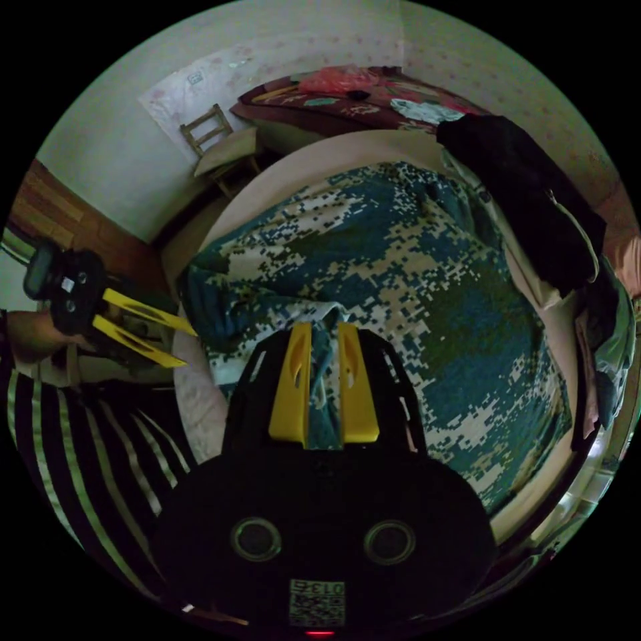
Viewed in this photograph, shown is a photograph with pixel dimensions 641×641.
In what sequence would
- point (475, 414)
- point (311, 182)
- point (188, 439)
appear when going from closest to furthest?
point (475, 414)
point (188, 439)
point (311, 182)

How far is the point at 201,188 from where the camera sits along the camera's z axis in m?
1.332

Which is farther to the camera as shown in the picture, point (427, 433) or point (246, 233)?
point (246, 233)

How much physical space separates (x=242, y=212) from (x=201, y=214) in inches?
71.68

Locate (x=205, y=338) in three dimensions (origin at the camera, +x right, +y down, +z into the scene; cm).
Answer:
(-18.2, 2.1, 25.8)

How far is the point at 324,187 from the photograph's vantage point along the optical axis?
0.300 m

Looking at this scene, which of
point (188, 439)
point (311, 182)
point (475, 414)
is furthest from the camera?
point (311, 182)

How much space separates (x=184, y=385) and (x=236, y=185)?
71.80 inches

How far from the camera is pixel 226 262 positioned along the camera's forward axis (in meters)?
0.301

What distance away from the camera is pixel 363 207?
0.283m

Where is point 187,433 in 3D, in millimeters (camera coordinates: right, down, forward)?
(-256, 206, 264)

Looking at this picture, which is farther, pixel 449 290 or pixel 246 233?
pixel 246 233

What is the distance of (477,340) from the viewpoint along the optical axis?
225 millimetres

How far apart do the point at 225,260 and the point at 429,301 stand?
347mm

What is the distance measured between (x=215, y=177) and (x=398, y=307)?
1622 millimetres

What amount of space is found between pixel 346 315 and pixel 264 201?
29.9 cm

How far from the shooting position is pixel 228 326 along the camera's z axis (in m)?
0.264

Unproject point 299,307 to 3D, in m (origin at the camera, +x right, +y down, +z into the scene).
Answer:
(-0.031, -0.024, 0.252)

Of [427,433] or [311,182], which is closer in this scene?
[427,433]

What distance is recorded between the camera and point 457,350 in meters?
0.227

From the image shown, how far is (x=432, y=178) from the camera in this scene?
250 millimetres

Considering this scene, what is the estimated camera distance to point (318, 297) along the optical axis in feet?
0.879

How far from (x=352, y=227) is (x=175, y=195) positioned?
2067 mm
